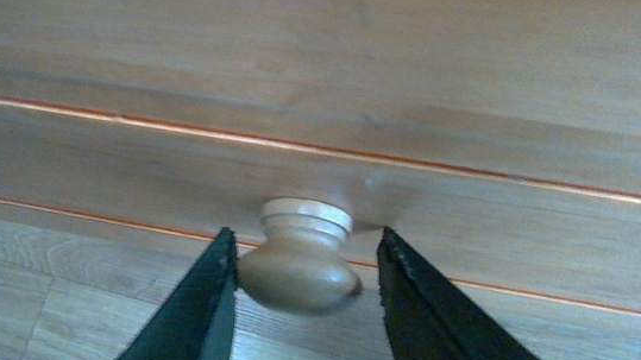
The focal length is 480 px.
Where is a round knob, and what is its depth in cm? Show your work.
Pixel: (299, 261)
Edges: (299, 197), (299, 314)
Size in pixels = 314 - 197 = 117 px
Physical size ≈ 2.1 cm
Distance from the camera = focal length * physical size / size in pixels = 480 * 2.1 / 117 = 8.6 cm
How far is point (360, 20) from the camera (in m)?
0.056
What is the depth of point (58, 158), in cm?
9.3
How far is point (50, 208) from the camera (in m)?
0.133
